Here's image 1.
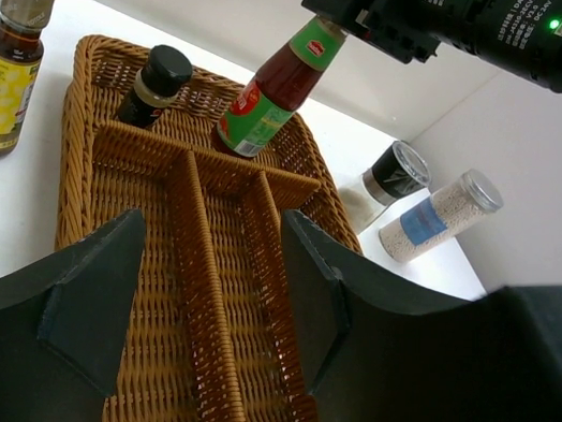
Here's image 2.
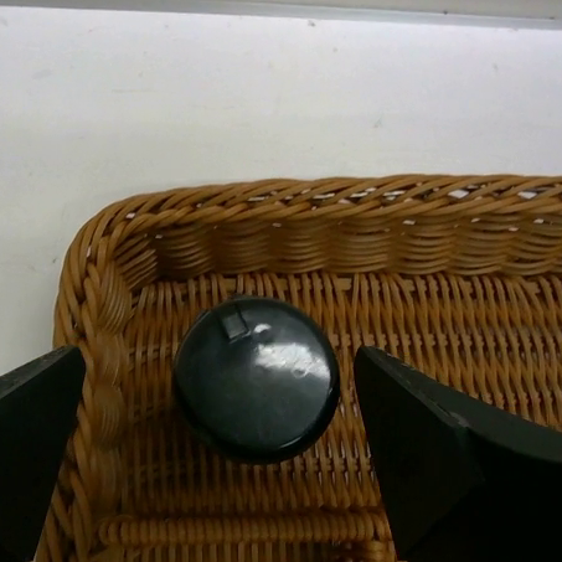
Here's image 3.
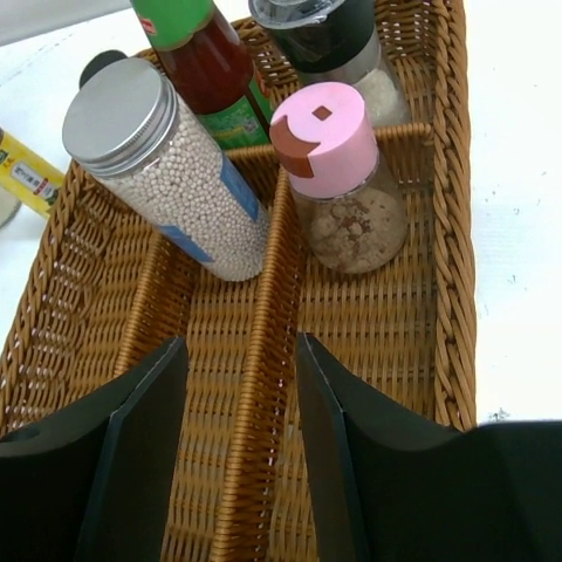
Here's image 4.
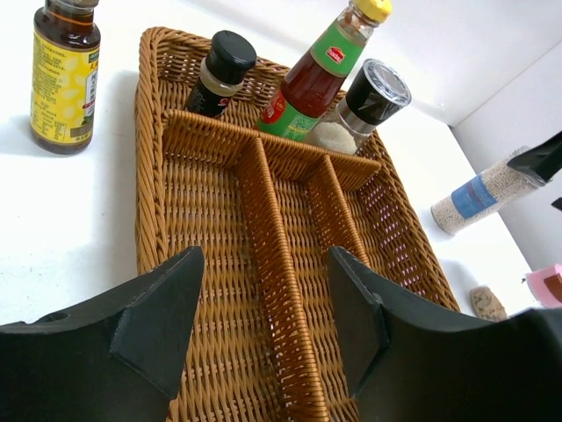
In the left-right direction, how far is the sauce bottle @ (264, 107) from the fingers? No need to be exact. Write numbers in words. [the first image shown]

Right by forty-one millimetres.

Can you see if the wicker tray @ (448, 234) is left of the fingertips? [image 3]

No.

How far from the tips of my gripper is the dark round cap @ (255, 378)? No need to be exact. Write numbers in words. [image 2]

Thirty-five millimetres.

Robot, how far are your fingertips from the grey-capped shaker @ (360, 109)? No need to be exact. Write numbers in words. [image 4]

Two hundred fifty-four millimetres.

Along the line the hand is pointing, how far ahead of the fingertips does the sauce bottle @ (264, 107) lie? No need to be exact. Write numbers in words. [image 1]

Two hundred four millimetres.

